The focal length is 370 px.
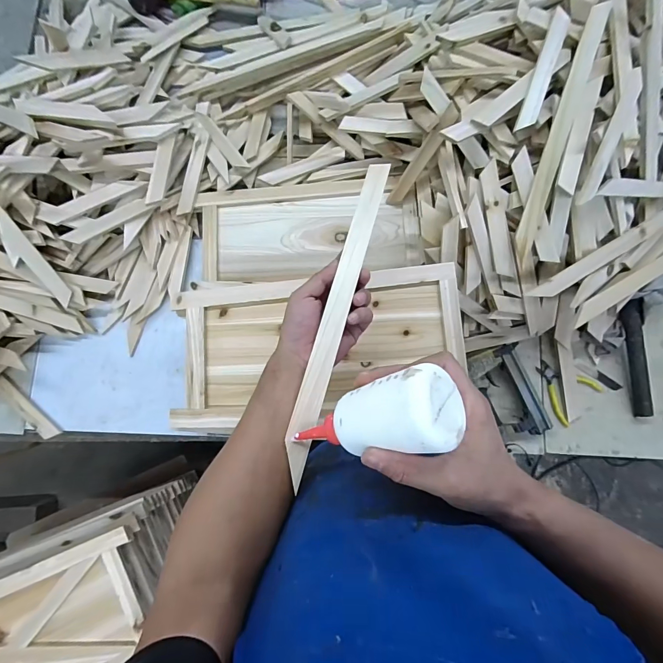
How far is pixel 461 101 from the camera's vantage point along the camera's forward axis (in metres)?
0.625

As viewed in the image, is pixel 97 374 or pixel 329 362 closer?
pixel 329 362

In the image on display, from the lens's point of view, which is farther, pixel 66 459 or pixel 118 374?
pixel 66 459

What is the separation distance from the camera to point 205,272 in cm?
71.4

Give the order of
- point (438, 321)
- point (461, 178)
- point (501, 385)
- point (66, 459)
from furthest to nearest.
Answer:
point (66, 459), point (501, 385), point (461, 178), point (438, 321)

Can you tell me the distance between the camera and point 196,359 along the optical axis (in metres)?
0.562

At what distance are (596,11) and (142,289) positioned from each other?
88.9 cm

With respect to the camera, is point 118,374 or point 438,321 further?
point 118,374

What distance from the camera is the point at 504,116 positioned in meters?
0.597

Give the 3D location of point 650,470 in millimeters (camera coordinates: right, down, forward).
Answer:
(1111, 485, 1278)

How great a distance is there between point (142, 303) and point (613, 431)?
0.938m

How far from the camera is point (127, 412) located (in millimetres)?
705

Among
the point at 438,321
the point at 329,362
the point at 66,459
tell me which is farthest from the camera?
the point at 66,459

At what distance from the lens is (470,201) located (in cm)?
60.9

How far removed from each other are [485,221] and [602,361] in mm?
377

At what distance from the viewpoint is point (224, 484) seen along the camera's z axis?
34.7cm

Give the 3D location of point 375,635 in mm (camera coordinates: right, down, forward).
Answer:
(25, 173, 209)

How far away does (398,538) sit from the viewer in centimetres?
26.9

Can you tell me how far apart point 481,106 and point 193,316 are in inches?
22.79

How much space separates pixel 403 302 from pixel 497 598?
0.416 metres

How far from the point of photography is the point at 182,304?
577 mm

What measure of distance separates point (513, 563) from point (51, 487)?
1.692 m

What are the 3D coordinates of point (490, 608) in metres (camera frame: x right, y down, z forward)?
(0.094, 0.164, 0.217)
